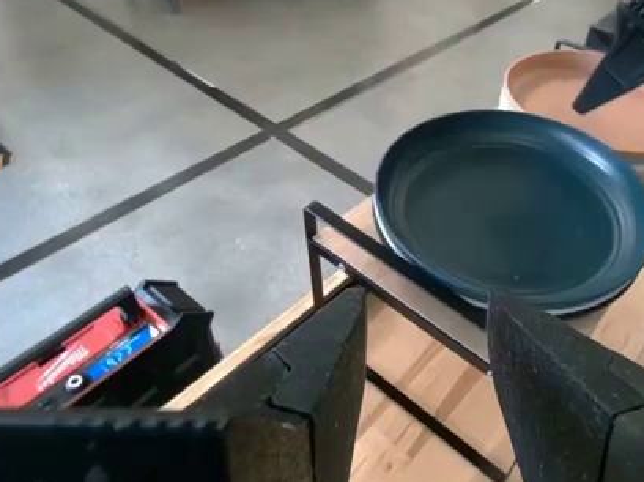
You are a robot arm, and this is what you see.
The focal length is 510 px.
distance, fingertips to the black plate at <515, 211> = 286 mm
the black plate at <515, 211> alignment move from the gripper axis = right 84 mm; down 67 mm
